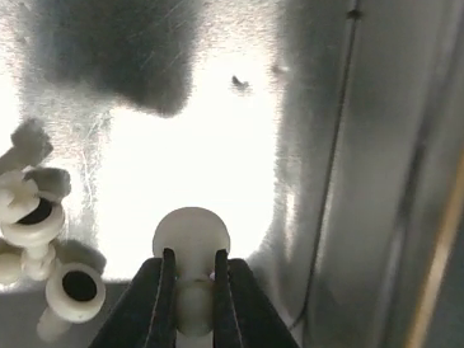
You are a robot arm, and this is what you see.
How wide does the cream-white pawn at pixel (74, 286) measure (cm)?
1.4 cm
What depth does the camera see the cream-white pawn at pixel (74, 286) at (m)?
0.134 m
